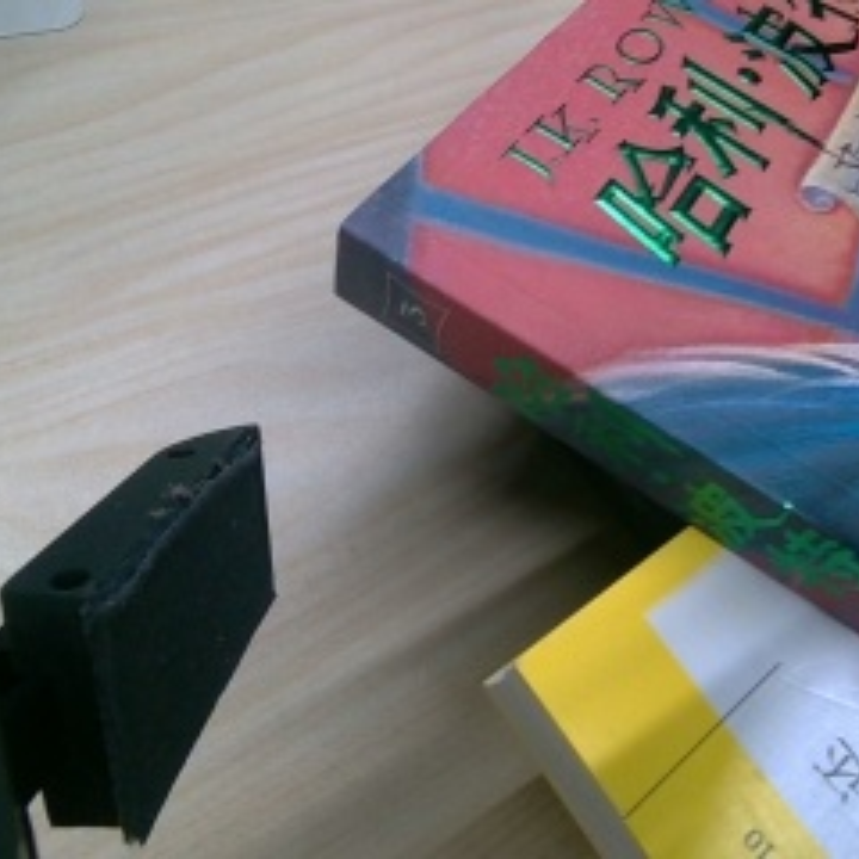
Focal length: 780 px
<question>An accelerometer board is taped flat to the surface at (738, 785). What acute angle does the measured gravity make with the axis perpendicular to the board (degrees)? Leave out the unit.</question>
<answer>2</answer>
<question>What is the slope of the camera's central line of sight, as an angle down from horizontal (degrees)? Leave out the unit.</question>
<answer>59</answer>
